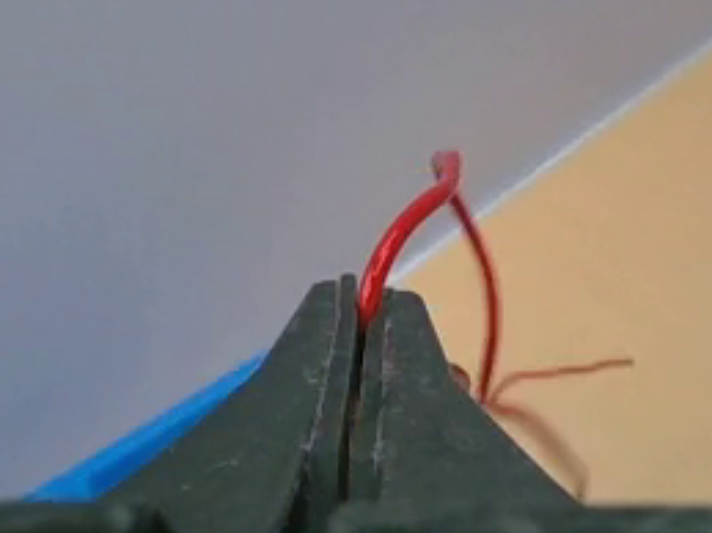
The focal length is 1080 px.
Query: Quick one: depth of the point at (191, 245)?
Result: 67.8 cm
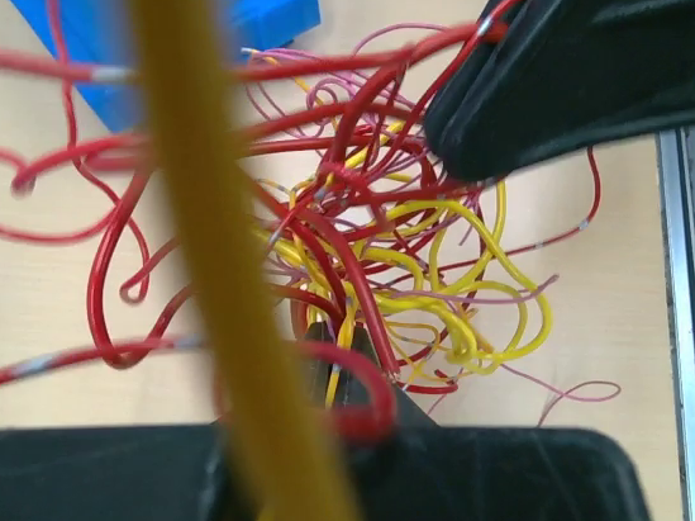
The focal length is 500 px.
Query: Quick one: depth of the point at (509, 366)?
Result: 27.5 cm
